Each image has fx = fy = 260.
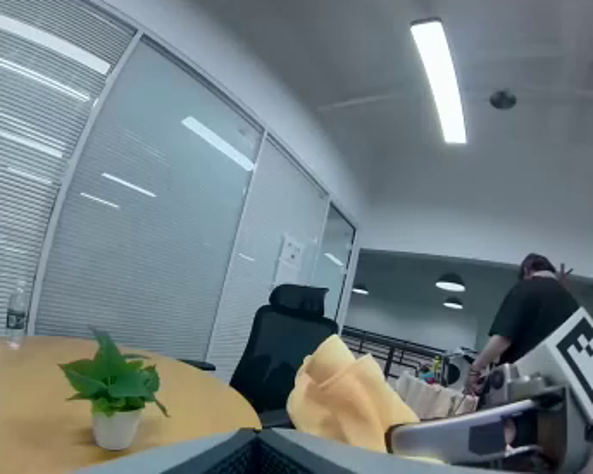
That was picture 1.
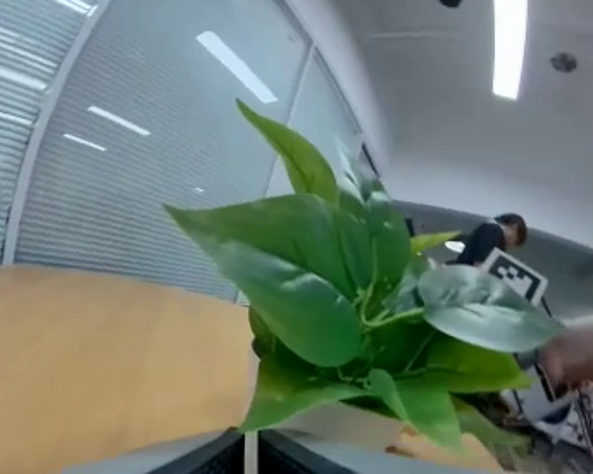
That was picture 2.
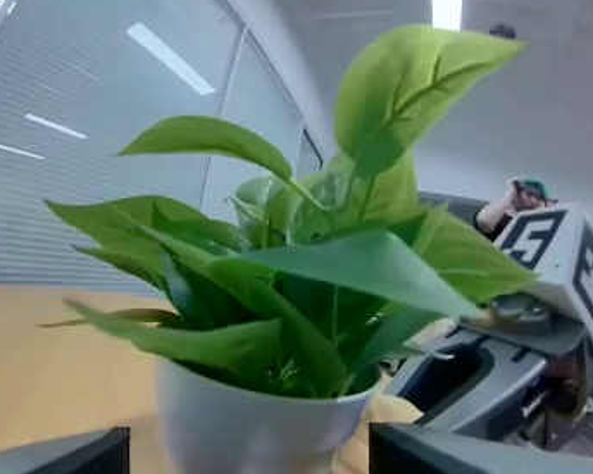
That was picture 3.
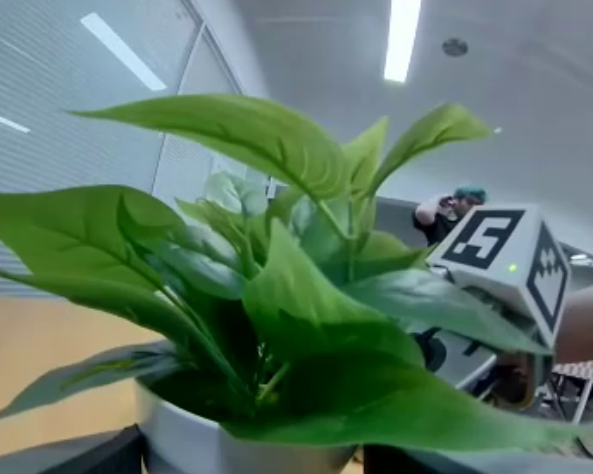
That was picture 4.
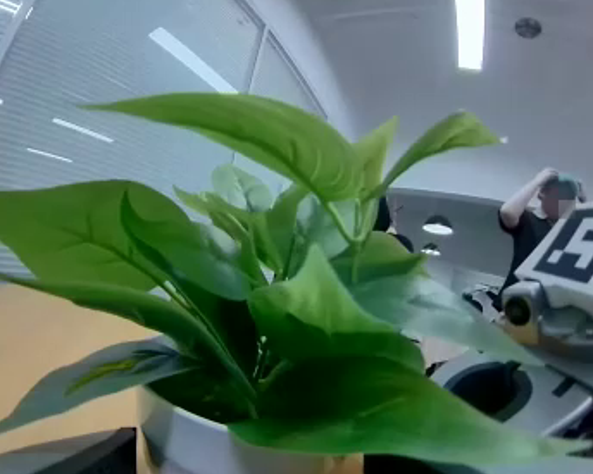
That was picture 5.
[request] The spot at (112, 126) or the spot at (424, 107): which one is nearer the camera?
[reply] The spot at (112, 126).
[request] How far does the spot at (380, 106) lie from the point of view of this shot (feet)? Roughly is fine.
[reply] 11 ft.
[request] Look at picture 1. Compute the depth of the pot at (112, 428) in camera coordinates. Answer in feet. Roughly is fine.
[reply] 1 ft.
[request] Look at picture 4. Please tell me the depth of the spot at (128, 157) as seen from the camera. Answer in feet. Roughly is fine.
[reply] 3 ft.
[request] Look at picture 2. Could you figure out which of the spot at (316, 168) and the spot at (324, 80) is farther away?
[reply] The spot at (324, 80).
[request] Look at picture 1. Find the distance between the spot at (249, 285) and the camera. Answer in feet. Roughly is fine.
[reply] 6 ft.
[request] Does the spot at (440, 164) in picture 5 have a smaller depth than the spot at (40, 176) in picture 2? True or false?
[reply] False.
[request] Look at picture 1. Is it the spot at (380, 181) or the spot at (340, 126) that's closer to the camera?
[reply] The spot at (340, 126).
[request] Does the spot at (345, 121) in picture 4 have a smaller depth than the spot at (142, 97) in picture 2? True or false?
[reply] False.
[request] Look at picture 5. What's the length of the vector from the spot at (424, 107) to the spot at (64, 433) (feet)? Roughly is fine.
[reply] 13 ft.
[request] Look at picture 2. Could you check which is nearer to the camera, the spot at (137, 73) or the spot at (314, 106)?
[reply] The spot at (137, 73).
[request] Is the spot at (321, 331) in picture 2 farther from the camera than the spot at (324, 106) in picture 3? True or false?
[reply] False.
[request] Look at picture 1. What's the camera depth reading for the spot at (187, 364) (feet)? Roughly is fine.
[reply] 3 ft.
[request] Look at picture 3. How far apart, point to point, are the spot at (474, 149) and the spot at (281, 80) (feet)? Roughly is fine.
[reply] 8 ft.
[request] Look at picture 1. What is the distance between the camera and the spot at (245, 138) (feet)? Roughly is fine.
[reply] 6 ft.
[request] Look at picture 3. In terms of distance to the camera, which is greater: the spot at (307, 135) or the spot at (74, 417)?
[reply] The spot at (307, 135).
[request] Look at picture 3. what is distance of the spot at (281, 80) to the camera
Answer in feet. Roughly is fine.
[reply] 7 ft.
